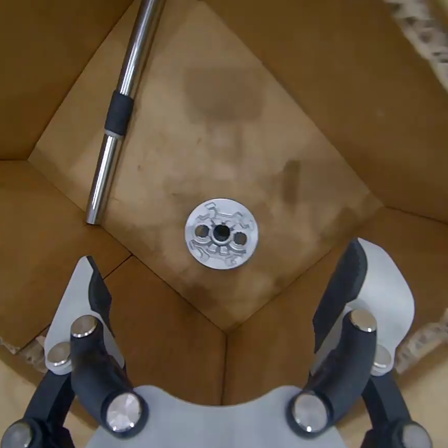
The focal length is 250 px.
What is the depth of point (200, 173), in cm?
24.3
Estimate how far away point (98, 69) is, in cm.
22.3
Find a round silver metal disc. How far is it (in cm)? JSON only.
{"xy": [221, 234], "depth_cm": 25.1}
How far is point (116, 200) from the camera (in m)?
0.26
